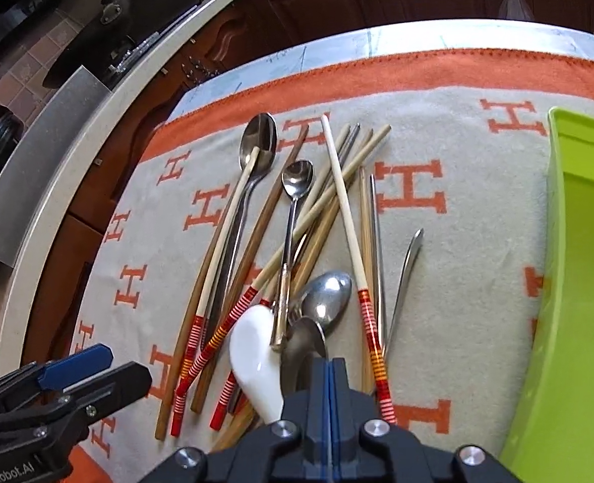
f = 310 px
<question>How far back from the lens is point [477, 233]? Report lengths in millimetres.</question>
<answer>The depth is 152 mm.</answer>
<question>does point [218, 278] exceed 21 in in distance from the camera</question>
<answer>no</answer>
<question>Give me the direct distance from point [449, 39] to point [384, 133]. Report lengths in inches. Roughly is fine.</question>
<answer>Estimated: 7 in.</answer>
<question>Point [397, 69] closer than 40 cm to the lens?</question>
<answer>yes</answer>
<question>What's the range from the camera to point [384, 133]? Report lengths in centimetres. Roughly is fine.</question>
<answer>Close to 22 cm.</answer>
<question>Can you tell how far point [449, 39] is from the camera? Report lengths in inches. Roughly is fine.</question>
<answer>It's about 10 in away.</answer>
